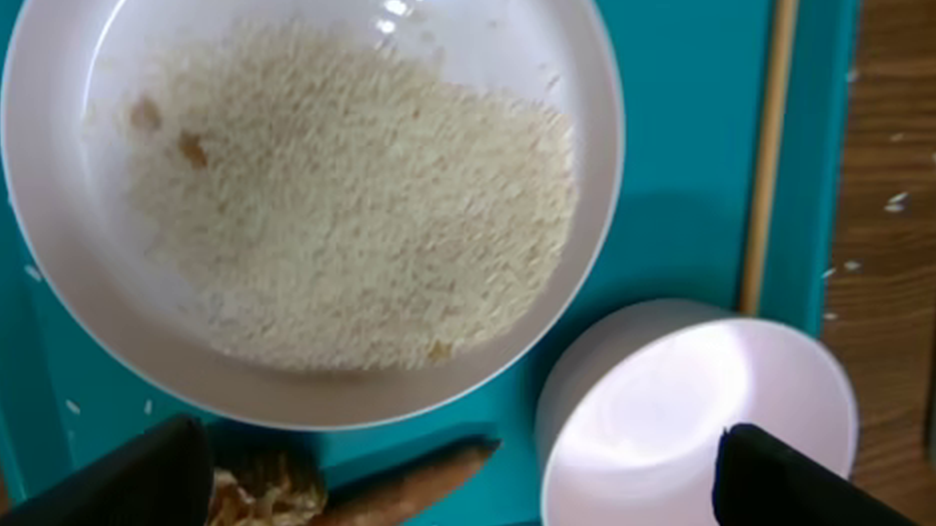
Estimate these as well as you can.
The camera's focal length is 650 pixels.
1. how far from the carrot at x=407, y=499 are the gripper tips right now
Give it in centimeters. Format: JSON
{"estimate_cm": 16.6}
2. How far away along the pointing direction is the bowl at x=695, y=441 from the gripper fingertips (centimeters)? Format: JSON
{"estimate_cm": 13.1}
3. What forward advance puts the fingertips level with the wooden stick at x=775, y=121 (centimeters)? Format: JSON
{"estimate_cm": 16.4}
